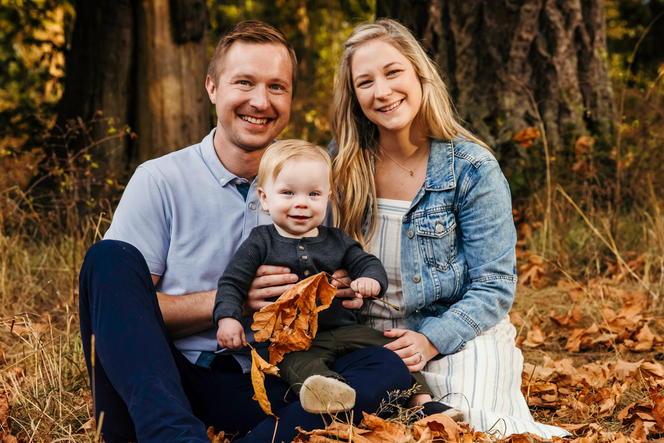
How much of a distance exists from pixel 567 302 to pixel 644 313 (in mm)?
480

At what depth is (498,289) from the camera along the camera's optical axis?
8.91 feet

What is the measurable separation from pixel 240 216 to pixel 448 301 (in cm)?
89

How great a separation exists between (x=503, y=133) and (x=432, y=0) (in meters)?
1.12

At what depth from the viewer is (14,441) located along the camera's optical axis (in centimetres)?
262

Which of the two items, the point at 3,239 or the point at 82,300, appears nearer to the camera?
the point at 82,300

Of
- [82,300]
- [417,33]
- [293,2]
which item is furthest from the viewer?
[293,2]

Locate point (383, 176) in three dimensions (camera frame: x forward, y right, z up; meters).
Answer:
(2.96, 0.21, 0.19)

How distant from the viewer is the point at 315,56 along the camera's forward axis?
1170 cm

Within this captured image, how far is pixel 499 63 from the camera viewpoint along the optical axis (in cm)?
504

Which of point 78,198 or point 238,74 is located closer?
point 238,74

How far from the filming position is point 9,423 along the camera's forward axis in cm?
283

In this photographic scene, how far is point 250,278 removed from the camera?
2518 millimetres

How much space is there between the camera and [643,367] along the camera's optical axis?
305 cm

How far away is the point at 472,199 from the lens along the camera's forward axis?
2751 millimetres

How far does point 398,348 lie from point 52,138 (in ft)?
12.8

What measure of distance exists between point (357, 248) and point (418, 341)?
42cm

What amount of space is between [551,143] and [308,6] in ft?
15.2

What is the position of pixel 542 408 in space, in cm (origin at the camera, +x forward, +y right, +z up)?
(291, 88, -78)

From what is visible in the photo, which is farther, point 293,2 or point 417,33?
point 293,2

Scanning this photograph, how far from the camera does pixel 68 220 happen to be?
4.45 metres

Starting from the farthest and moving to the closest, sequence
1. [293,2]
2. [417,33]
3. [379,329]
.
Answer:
[293,2]
[417,33]
[379,329]

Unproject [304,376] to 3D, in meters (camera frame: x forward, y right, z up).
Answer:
(2.37, -0.09, -0.52)
